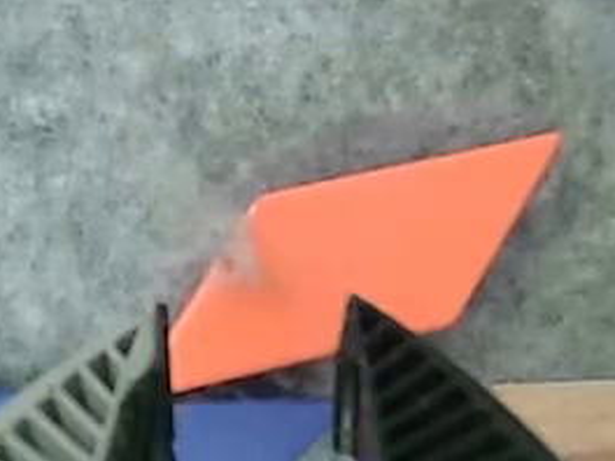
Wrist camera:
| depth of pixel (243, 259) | 15.4 cm. |
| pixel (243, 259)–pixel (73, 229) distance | 2.7 cm. |
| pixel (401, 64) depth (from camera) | 16.7 cm. |
